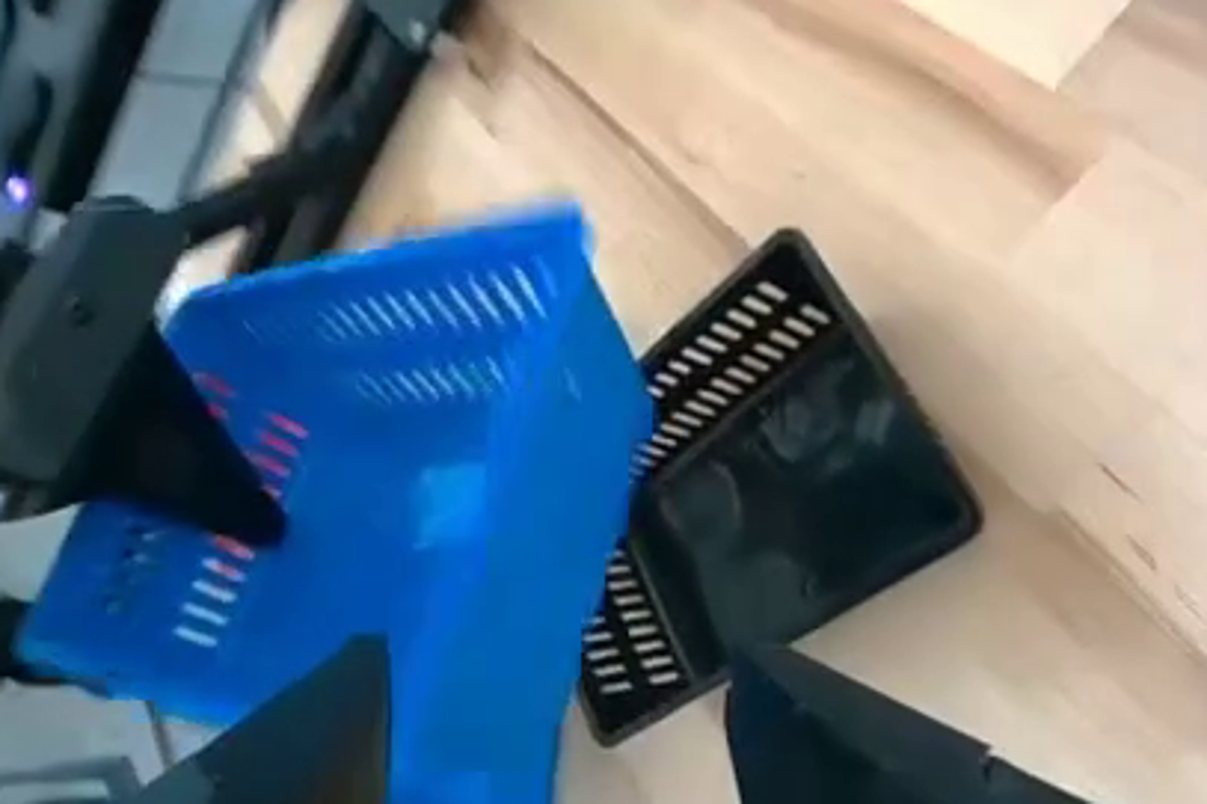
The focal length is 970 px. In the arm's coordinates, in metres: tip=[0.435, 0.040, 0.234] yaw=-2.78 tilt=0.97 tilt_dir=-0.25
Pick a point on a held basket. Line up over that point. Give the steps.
Held basket: at (428, 529)
Spot straight below the gripper: (1196, 649)
Error right in the picture ≈ -0.165 m
Error up in the picture ≈ 0.037 m
Picture right, in the arm's axes = (cos(yaw), sin(yaw)) = (cos(-2.78), sin(-2.78)) = (-0.935, -0.354)
Picture up, in the arm's axes = (-sin(yaw), cos(yaw)) = (0.354, -0.935)
Move = error right × picture right + error up × picture up = -0.165 × (-0.935, -0.354) + 0.037 × (0.354, -0.935) = (0.167, 0.024) m
New position = tip + move = (0.435, 0.040) + (0.167, 0.024) = (0.602, 0.064) m
Length of the move = √(0.167² + 0.024²) = 0.169 m
Already lined up (within 0.02 m)? 0.169 ≥ 0.02, so no
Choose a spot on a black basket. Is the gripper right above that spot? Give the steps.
Black basket: at (784, 499)
Spot straight below the gripper: (1196, 649)
Error right in the picture ≈ -0.122 m
Error up in the picture ≈ 0.054 m
Picture right, in the arm's axes = (cos(yaw), sin(yaw)) = (cos(-2.78), sin(-2.78)) = (-0.935, -0.354)
Picture up, in the arm's axes = (-sin(yaw), cos(yaw)) = (0.354, -0.935)
Move = error right × picture right + error up × picture up = -0.122 × (-0.935, -0.354) + 0.054 × (0.354, -0.935) = (0.133, -0.007) m
New position = tip + move = (0.435, 0.040) + (0.133, -0.007) = (0.568, 0.033) m
Length of the move = √(0.133² + (-0.007)²) = 0.133 m
Lined up (within 0.02 m)? 0.133 ≥ 0.02, so no
